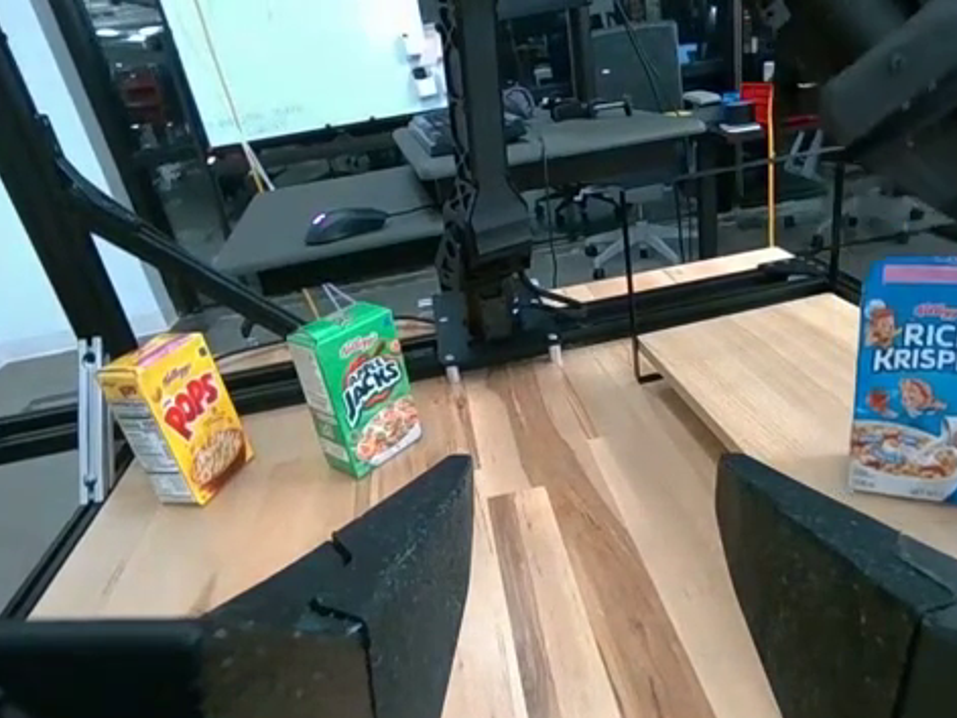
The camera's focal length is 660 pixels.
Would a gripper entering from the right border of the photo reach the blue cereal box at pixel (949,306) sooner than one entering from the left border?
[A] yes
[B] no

[A] yes

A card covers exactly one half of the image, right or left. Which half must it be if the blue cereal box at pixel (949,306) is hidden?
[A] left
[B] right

[B] right

